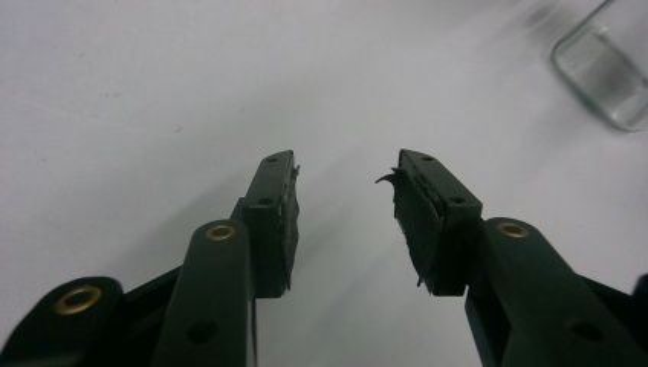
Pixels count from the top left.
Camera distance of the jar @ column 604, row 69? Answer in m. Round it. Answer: 0.22 metres
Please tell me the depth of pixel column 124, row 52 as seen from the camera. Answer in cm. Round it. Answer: 15 centimetres
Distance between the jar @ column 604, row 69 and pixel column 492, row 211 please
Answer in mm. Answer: 151 millimetres
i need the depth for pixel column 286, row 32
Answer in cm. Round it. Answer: 18 centimetres
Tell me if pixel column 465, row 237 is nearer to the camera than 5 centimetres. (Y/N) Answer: N
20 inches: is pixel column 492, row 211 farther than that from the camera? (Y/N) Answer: N
